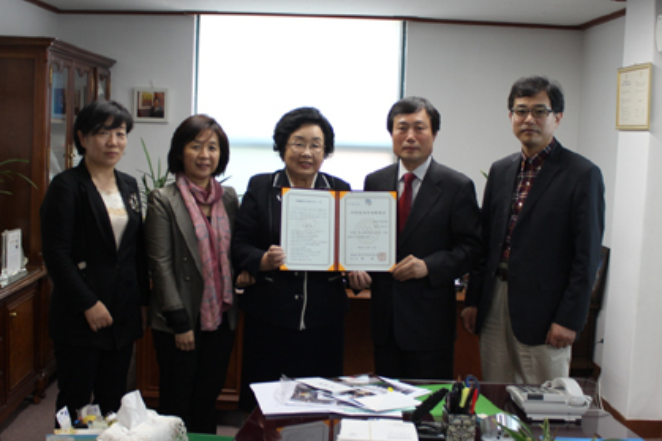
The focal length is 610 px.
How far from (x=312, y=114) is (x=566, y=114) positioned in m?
3.69

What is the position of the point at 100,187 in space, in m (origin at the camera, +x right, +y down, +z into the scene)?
(-0.99, -0.14, 2.61)

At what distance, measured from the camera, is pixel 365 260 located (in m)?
2.46

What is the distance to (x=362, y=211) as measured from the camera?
250cm

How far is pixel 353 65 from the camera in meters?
5.44

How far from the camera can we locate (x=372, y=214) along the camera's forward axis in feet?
8.21

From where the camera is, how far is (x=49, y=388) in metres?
4.16

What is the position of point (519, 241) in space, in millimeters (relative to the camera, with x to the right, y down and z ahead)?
(772, 82, 2548)

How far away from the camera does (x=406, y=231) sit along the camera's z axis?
2.55 metres

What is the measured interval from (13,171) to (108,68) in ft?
4.90

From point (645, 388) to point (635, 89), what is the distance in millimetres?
1874

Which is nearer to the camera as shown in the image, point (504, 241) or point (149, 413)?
point (149, 413)

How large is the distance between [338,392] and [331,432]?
0.25 m

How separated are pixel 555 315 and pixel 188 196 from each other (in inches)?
62.2

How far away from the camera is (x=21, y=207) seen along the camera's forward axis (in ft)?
13.2

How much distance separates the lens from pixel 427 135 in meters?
2.54

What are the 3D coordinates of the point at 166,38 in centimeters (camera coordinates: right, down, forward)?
(-143, -158, 523)

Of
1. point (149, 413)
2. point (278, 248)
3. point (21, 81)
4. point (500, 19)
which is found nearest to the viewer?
point (149, 413)

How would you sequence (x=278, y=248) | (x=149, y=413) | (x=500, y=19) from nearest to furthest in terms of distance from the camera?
(x=149, y=413)
(x=278, y=248)
(x=500, y=19)

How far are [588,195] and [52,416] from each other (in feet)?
10.6

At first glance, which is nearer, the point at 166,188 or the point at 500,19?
the point at 166,188

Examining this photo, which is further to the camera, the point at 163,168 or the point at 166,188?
the point at 163,168

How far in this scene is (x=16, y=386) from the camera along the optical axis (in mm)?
3676
